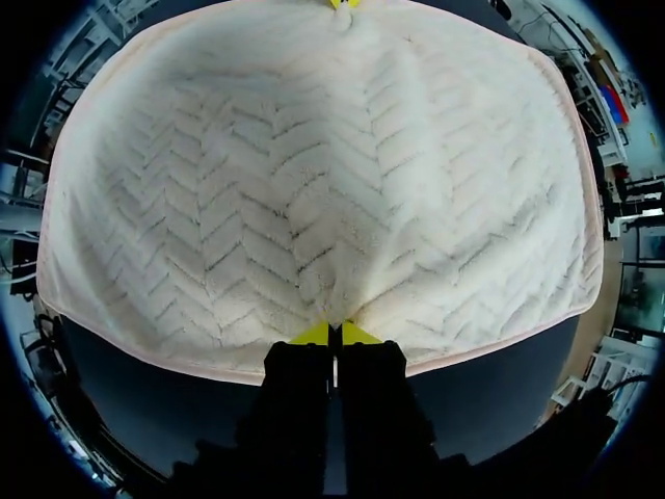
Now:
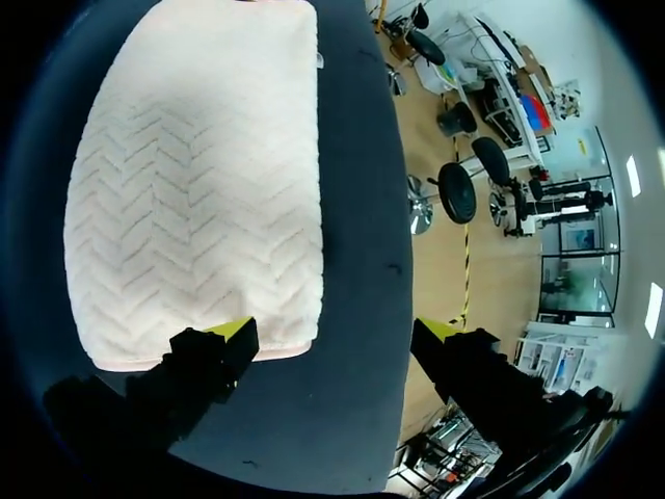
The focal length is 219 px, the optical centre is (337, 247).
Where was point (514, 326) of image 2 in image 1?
[591, 340]
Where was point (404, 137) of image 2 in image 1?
hidden
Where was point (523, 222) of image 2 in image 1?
[610, 225]
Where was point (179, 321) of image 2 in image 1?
[511, 318]
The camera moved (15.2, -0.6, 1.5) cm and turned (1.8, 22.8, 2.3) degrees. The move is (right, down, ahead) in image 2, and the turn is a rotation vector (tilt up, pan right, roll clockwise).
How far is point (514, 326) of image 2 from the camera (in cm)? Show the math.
Same point in image 1: (591, 340)
Lens distortion: too large to triangulate
Depth: about 210.4 cm
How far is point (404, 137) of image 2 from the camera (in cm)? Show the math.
Same point in image 1: hidden, so can't triangulate
Depth: about 121.3 cm
